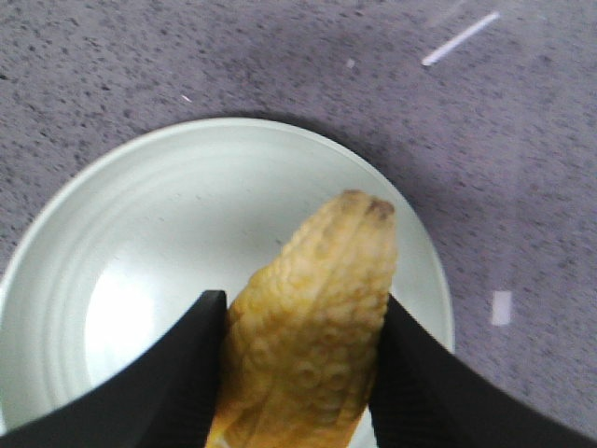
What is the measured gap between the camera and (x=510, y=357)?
0.903 feet

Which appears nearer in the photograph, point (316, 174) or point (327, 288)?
point (327, 288)

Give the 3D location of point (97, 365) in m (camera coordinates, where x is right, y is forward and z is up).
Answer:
(-0.093, 0.212, -0.071)

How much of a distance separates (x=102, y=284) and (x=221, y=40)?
0.13 meters

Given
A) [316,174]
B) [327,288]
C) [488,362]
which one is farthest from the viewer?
[488,362]

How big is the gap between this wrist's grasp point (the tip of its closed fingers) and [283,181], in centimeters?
11.0

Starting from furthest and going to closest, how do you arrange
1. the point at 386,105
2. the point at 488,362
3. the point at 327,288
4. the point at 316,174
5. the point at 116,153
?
1. the point at 488,362
2. the point at 386,105
3. the point at 316,174
4. the point at 116,153
5. the point at 327,288

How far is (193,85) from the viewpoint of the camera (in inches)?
8.72

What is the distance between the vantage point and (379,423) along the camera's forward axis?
10.3 cm

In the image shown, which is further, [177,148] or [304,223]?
[177,148]

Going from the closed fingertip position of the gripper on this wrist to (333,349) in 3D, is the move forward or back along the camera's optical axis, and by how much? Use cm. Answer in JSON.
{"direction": "back", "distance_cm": 2.0}

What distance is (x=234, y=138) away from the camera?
210mm

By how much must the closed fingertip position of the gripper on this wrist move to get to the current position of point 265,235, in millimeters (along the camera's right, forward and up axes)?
(-18, 108, 17)

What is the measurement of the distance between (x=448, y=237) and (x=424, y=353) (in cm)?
18.3

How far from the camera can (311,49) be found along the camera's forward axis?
9.28 inches

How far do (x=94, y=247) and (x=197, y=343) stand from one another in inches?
5.42

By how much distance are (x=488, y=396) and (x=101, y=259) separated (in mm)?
180

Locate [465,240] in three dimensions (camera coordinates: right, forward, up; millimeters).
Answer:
(93, 264, -17)

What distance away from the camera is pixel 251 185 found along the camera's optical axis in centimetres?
22.1

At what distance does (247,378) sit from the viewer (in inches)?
4.07

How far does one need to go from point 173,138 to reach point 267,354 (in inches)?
5.04

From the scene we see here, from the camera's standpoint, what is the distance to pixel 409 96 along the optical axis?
25.1 cm

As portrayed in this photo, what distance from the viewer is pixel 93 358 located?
21.2cm

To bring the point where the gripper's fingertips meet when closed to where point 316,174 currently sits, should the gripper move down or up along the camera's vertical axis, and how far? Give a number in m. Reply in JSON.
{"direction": "up", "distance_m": 0.047}

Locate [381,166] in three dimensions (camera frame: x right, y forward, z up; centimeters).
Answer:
(4.3, 24.6, 2.3)

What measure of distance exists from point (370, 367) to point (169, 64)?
0.569ft

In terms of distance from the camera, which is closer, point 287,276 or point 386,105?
point 287,276
